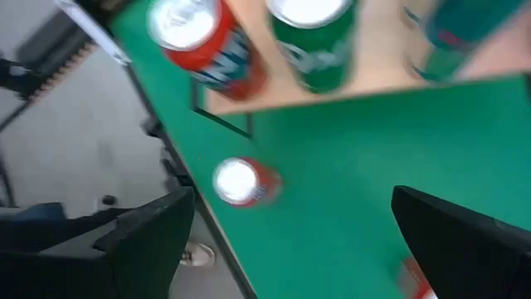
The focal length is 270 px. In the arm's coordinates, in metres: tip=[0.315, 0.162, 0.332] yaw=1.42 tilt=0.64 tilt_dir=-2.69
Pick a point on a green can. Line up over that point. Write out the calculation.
Green can: at (312, 24)
Going straight down, the gripper lands at: (356, 193)
Error right in the picture: about -0.001 m
Error up in the picture: about 0.109 m
Picture right, in the arm's axes = (cos(yaw), sin(yaw)) = (cos(1.42), sin(1.42)) = (0.150, 0.989)
Picture up, in the arm's axes = (-sin(yaw), cos(yaw)) = (-0.989, 0.150)
Move = error right * picture right + error up * picture up = -0.001 * (0.150, 0.989) + 0.109 * (-0.989, 0.150) = (-0.108, 0.015) m
Target = tip + move = (0.315, 0.162) + (-0.108, 0.015) = (0.207, 0.177) m
Distance to move = sqrt((-0.108)^2 + 0.015^2) = 0.109 m
Lined up to begin with (within 0.02 m)? 0.109 >= 0.02, so no
